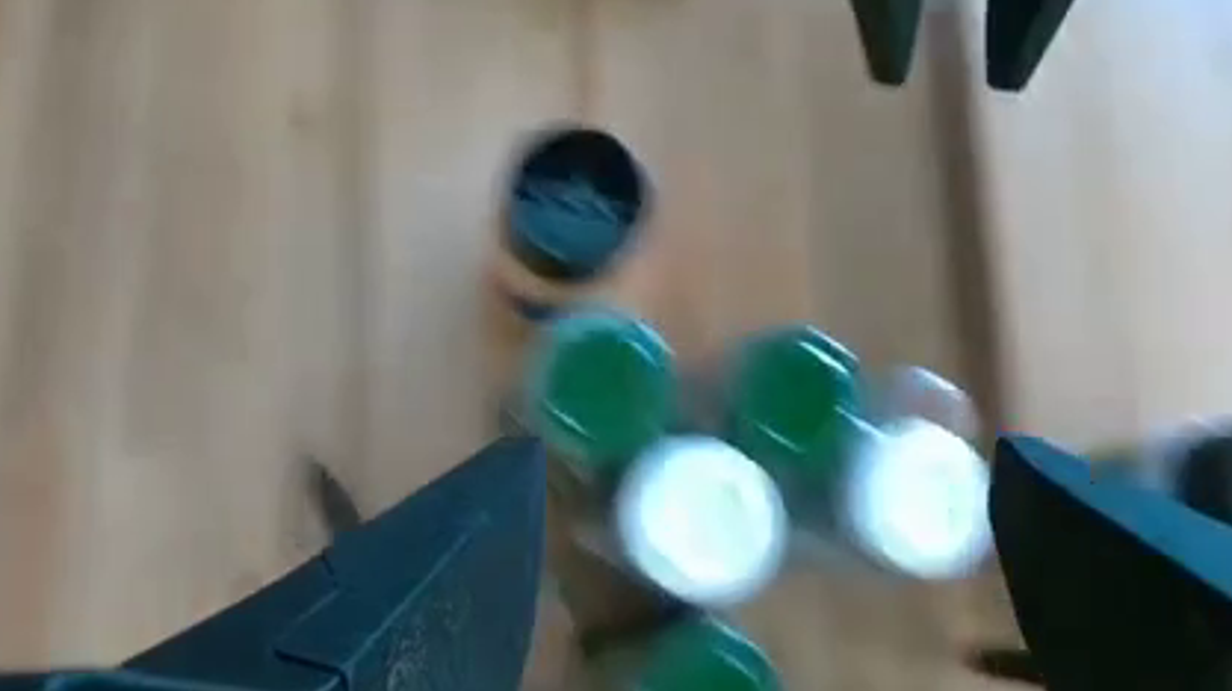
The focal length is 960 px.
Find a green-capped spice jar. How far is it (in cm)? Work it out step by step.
Position in the image: (601, 370)
Edges: (544, 334), (652, 442)
Size in the image = sqrt((652 - 544)**2 + (442 - 334)**2) = 153 px
Physical size ~ 4.4 cm
Depth = focal length * physical size / size in the image = 960 * 4.4 / 153 = 27.6 cm
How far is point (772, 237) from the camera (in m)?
0.414
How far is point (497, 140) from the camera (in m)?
0.395
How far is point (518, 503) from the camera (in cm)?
9.1
